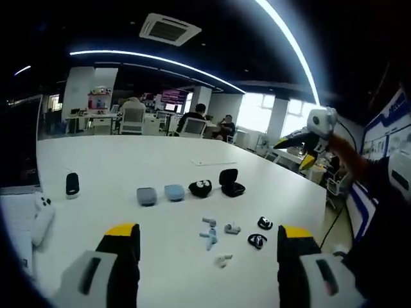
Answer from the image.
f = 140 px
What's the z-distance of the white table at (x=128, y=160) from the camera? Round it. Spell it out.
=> nineteen inches
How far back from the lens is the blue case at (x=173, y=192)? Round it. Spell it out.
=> thirteen inches
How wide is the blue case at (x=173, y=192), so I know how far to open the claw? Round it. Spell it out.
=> two inches
